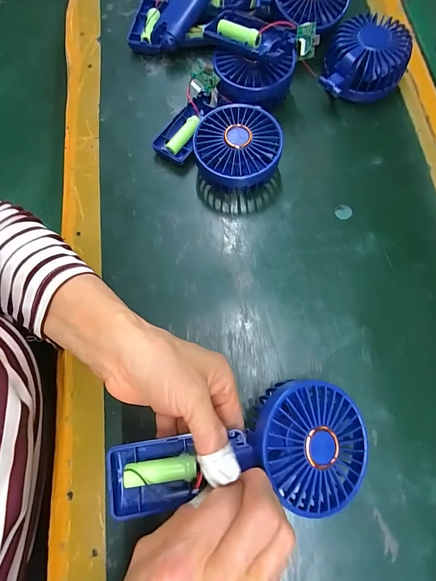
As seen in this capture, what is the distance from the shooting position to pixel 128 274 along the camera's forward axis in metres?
0.311

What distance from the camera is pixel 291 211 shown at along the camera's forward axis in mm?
333

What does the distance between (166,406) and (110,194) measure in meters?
0.241

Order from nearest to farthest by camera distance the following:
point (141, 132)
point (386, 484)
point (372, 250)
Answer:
point (386, 484), point (372, 250), point (141, 132)

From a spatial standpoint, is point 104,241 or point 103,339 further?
point 104,241

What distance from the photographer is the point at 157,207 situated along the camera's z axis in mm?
337

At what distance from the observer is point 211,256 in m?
0.317

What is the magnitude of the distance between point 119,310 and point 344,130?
320mm

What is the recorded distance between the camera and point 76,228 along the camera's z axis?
33.4 cm

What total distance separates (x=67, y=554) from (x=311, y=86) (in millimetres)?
517

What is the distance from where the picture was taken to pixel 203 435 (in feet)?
0.626

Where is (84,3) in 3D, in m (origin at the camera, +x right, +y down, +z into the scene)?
(-0.186, -0.401, 0.432)

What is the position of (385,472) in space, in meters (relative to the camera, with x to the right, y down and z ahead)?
(0.137, 0.149, 0.265)

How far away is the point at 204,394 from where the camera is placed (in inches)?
7.55

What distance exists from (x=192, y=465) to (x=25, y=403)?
11.8 cm

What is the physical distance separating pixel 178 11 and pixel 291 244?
1.046 feet

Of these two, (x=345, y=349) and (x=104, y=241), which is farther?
(x=104, y=241)

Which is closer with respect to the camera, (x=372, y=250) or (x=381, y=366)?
(x=381, y=366)

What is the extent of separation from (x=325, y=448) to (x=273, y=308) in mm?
123

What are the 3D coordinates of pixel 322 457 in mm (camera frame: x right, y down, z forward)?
(71, 113, 220)

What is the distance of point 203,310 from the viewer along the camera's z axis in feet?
0.992

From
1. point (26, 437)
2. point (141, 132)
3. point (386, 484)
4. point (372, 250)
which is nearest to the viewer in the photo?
point (26, 437)

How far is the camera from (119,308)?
216mm
